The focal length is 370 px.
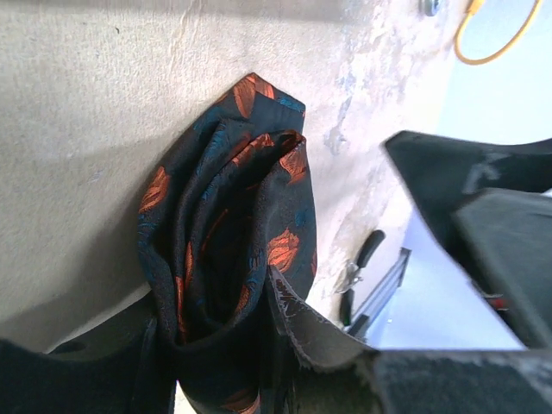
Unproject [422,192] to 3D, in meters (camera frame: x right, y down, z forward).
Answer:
(0.074, -0.007, 0.194)

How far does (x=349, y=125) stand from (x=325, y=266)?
0.415 feet

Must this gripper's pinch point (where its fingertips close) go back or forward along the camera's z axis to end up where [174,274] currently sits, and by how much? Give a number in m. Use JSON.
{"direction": "back", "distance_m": 0.028}

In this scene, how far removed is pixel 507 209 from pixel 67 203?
0.441ft

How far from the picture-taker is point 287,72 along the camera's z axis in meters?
0.188

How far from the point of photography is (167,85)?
5.02 inches

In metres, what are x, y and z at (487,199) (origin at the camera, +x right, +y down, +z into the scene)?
(0.064, -0.002, 0.118)

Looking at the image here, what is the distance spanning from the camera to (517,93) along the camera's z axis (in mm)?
516

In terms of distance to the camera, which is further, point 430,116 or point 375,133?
point 430,116

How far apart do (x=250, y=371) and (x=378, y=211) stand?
34.0 centimetres

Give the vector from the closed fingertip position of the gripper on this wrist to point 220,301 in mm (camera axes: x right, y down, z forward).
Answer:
(1, 5, -24)

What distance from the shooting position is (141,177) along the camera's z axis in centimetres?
13.0

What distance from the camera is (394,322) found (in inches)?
29.69

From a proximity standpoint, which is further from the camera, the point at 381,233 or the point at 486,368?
the point at 381,233

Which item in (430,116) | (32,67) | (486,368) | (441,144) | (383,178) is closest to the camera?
(486,368)

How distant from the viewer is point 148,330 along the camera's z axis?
0.084 meters

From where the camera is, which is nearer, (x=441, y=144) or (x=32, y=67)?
(x=32, y=67)

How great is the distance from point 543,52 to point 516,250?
0.495 m

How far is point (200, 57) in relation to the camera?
0.136 meters

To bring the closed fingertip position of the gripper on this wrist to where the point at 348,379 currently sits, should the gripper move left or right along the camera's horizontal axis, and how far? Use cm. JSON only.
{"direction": "right", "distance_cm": 2.8}

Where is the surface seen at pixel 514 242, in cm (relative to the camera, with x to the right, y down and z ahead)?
(7.5, 1.1, 12.2)

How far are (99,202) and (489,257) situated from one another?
127 millimetres

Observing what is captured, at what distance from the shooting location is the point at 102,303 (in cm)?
13.1

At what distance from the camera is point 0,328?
102 mm

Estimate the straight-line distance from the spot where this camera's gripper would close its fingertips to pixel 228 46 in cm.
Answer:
9.1

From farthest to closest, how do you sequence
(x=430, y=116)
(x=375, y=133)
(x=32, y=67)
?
(x=430, y=116)
(x=375, y=133)
(x=32, y=67)
